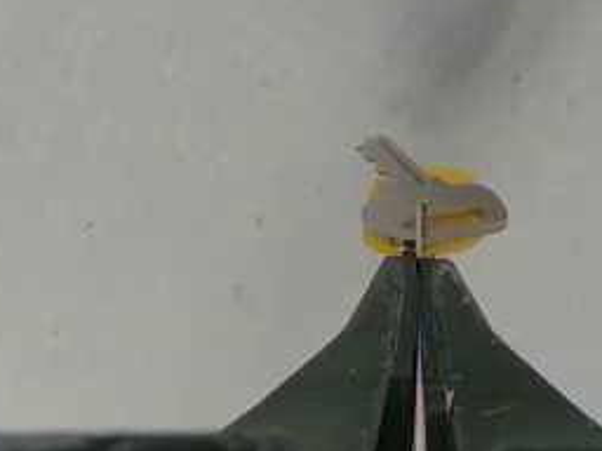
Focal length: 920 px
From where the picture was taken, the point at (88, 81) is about twenty-two centimetres away.
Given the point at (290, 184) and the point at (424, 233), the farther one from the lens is the point at (290, 184).
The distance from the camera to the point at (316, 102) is twenty-two centimetres.
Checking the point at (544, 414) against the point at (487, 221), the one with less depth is the point at (544, 414).
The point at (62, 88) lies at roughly twenty-two centimetres from the camera.
